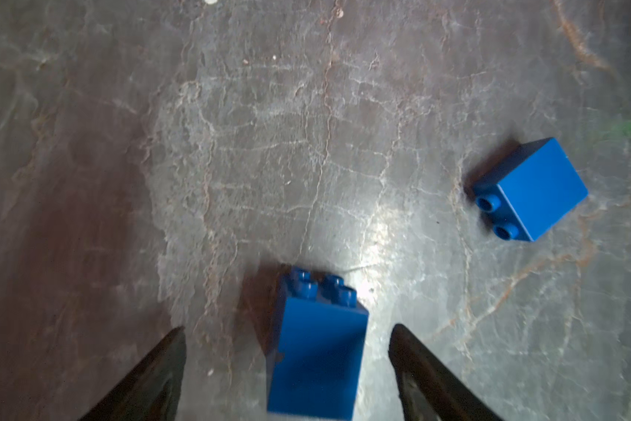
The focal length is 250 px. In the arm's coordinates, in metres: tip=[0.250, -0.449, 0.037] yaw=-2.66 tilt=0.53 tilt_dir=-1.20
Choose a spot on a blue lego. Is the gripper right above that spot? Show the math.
Blue lego: at (316, 353)
Spot straight below the gripper: (286, 342)
Offset right in the picture ≈ 0.010 m
Offset up in the picture ≈ -0.002 m
Picture right, in the arm's axes = (cos(yaw), sin(yaw)) = (cos(-2.66), sin(-2.66)) = (-0.886, -0.463)
Picture up, in the arm's axes = (-sin(yaw), cos(yaw)) = (0.463, -0.886)
Move = offset right · picture right + offset up · picture up = 0.010 · (-0.886, -0.463) + (-0.002) · (0.463, -0.886) = (-0.010, -0.003) m
Target = tip + move = (0.250, -0.449) + (-0.010, -0.003) = (0.240, -0.452) m
Distance to move = √((-0.010)² + (-0.003)²) = 0.010 m
Lined up (within 0.02 m)? 0.010 < 0.02, so yes
